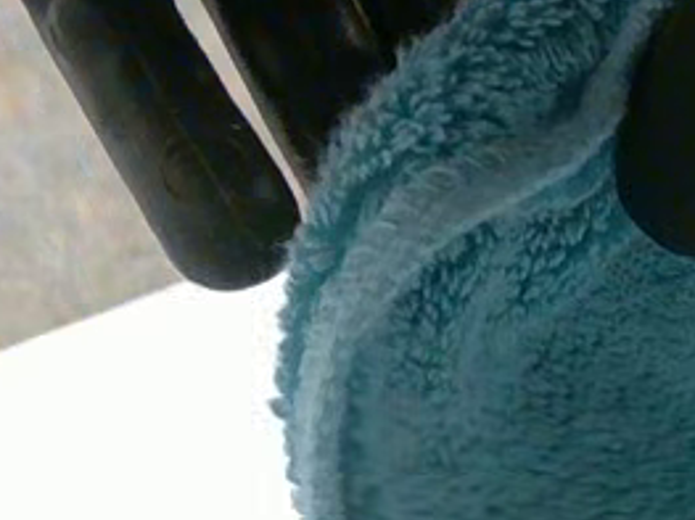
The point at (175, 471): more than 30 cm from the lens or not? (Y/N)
Y.

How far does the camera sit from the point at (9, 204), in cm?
Roughly 66.0 cm.

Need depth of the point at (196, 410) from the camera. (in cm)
Roughly 48.5 cm.

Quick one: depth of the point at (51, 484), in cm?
Roughly 46.6 cm.

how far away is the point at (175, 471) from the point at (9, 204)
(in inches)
Roughly 11.3 in.

